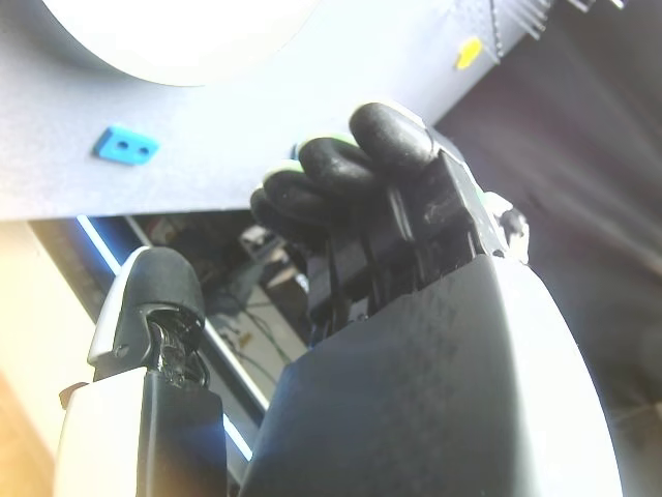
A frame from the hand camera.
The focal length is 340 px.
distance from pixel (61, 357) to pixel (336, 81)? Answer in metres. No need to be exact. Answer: 0.49 metres
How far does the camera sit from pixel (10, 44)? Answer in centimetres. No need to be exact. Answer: 18 centimetres
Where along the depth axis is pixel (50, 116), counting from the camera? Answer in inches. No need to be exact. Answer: 9 inches
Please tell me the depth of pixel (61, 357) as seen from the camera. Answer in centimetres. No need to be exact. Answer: 43 centimetres
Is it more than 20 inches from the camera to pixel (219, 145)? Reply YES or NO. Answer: NO
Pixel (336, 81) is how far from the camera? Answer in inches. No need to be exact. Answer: 16 inches
